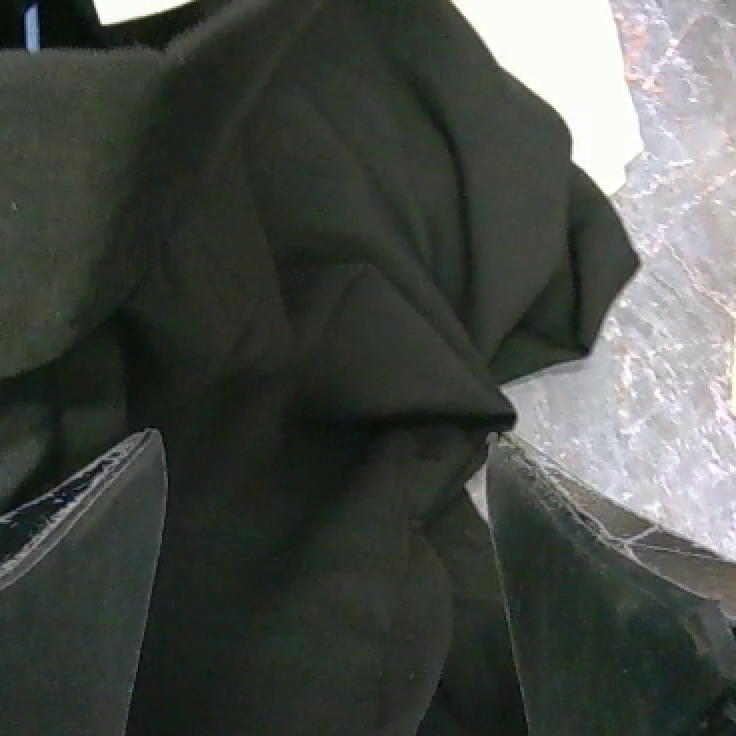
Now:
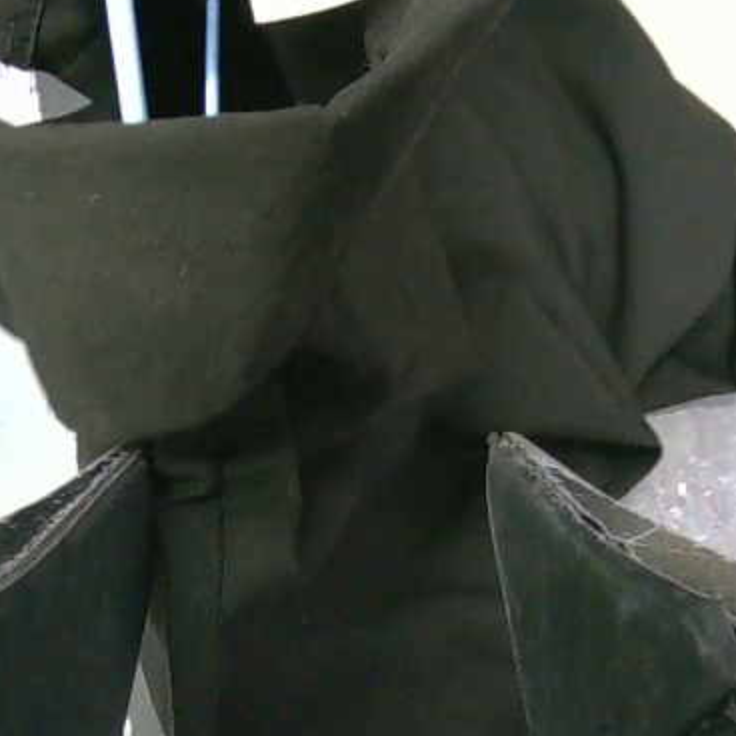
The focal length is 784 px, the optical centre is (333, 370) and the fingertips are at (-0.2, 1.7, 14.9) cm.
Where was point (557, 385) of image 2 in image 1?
[410, 360]
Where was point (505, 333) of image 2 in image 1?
[352, 311]
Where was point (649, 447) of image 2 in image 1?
[505, 415]
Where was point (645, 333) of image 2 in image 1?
[493, 307]
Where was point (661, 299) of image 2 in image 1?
[506, 274]
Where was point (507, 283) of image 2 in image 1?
[354, 264]
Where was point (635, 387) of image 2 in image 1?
[488, 359]
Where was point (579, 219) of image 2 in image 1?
[421, 202]
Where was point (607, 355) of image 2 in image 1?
[461, 330]
